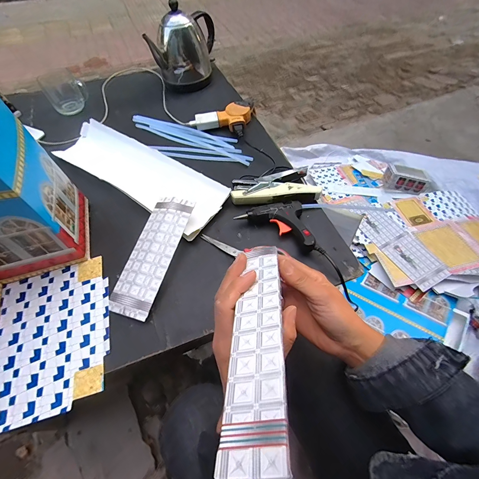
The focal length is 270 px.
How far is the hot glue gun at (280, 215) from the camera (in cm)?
48.6
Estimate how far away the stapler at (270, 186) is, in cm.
52.3
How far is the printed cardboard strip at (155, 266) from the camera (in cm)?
45.5
